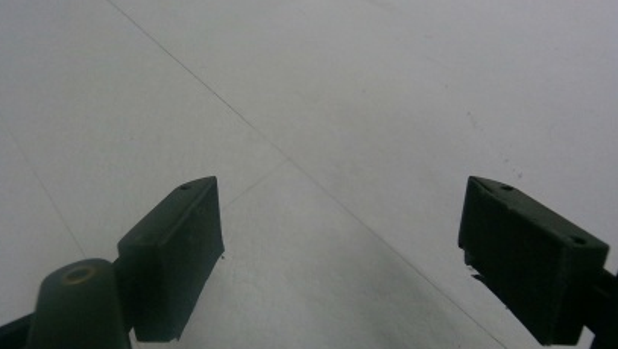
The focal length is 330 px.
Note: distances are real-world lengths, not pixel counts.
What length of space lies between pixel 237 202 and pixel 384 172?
71 millimetres

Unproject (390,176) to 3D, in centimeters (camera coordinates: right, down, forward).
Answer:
(3.9, 0.1, 15.8)

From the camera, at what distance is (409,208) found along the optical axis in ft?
0.489

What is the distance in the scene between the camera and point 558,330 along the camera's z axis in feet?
0.216

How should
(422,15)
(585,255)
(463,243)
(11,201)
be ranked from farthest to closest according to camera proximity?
1. (422,15)
2. (11,201)
3. (463,243)
4. (585,255)

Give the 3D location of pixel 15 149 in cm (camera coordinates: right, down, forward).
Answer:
(-14.8, -1.3, 16.7)

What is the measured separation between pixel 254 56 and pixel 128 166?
9.7cm

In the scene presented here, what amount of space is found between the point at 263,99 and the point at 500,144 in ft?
0.417

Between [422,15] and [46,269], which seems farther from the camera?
[422,15]

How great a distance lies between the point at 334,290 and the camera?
0.130 metres

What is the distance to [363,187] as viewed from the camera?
15.5 centimetres

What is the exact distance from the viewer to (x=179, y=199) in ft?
0.269

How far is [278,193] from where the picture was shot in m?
0.153

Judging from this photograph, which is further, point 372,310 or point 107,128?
point 107,128

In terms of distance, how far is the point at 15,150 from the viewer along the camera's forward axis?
16.6 cm

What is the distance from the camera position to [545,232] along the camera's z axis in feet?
0.219

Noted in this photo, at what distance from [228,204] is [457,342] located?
108 millimetres

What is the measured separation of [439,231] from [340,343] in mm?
63

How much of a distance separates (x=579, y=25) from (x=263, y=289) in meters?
0.261

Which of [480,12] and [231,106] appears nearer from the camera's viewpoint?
[231,106]

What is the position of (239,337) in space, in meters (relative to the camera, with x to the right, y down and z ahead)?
(-0.026, 0.061, 0.122)

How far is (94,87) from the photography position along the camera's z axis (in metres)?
0.190

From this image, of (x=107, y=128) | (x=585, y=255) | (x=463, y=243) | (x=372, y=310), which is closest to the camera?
(x=585, y=255)
